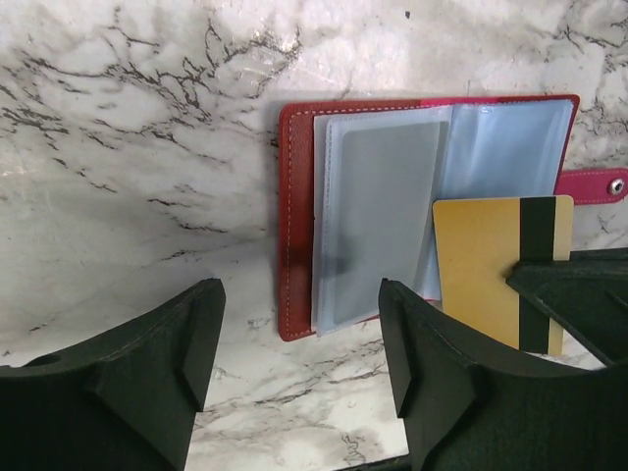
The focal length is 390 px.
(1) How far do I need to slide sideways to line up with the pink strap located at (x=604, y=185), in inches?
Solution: right by 7
